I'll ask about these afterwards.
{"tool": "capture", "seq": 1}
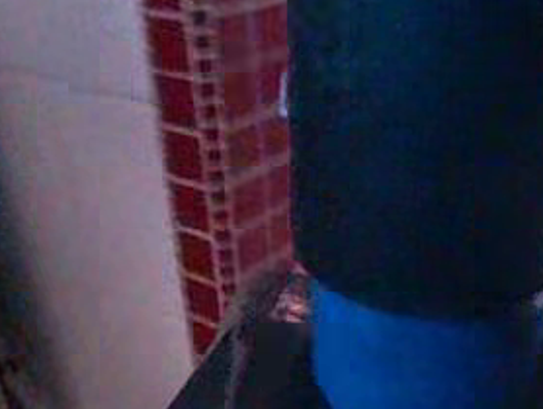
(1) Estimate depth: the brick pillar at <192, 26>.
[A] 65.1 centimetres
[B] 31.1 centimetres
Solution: [A]
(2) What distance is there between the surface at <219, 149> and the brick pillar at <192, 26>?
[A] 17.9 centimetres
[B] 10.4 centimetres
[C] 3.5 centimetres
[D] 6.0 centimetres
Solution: [B]
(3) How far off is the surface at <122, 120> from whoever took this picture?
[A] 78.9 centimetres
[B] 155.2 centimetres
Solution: [A]
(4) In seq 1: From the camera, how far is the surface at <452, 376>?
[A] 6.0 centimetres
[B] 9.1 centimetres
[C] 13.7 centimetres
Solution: [A]
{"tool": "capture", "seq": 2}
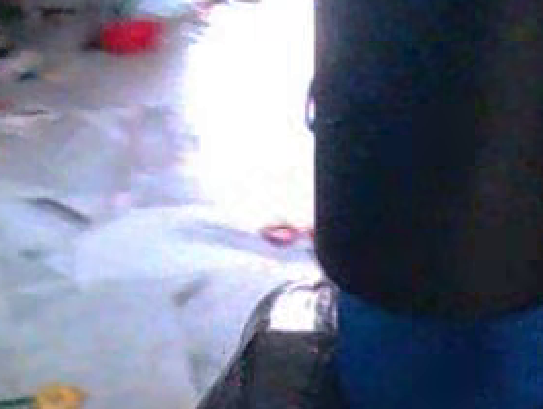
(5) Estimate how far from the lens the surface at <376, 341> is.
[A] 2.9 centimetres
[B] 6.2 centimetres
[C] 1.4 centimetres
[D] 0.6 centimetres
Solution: [B]
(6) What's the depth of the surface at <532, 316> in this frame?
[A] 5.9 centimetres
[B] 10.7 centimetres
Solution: [A]
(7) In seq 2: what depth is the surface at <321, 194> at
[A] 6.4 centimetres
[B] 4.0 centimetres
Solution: [A]
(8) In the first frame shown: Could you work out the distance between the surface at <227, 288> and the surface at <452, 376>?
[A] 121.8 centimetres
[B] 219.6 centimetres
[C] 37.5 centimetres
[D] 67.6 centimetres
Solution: [D]
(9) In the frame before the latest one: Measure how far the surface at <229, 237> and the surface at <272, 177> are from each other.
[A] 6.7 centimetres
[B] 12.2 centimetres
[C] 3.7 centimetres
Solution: [A]
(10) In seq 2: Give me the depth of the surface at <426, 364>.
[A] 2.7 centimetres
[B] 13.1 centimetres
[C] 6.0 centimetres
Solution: [C]
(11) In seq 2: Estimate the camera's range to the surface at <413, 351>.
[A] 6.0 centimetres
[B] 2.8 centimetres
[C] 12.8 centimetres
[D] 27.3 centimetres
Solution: [A]
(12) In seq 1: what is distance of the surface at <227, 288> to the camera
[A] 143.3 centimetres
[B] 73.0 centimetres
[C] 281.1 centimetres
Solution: [B]
